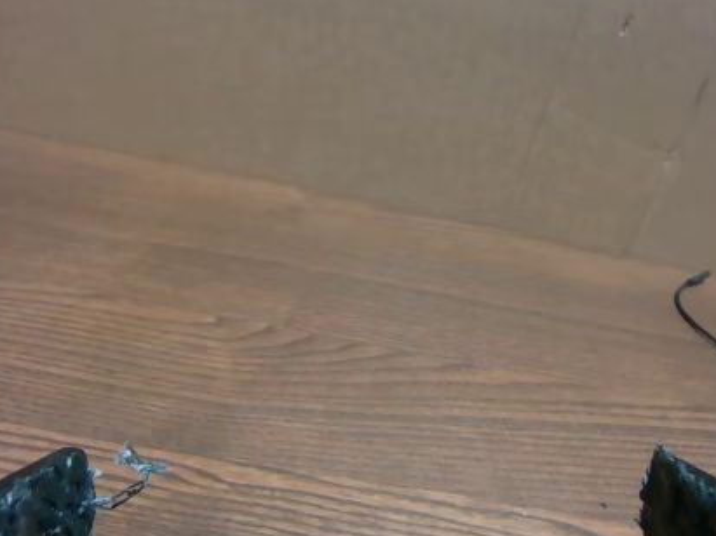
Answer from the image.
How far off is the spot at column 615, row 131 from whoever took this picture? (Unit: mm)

578 mm

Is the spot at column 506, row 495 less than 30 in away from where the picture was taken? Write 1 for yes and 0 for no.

1

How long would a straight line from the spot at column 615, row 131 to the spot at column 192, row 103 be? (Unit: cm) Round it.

44 cm

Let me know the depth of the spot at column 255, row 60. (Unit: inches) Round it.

22 in

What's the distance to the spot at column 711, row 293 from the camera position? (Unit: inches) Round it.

23 in

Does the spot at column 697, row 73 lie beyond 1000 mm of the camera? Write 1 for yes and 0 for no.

0

